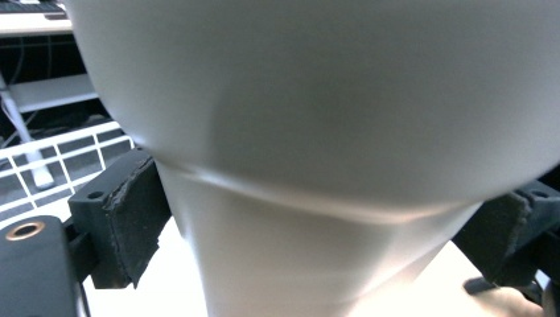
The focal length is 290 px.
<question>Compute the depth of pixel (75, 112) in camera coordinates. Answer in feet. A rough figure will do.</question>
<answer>7 feet</answer>
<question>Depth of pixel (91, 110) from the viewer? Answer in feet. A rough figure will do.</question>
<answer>7 feet</answer>
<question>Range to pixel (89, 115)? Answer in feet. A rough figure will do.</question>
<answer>7 feet</answer>
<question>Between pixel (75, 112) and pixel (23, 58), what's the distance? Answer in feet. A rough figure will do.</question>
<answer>2 feet</answer>
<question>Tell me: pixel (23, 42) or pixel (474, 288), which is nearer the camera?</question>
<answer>pixel (474, 288)</answer>
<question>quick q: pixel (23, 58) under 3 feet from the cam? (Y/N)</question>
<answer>N</answer>
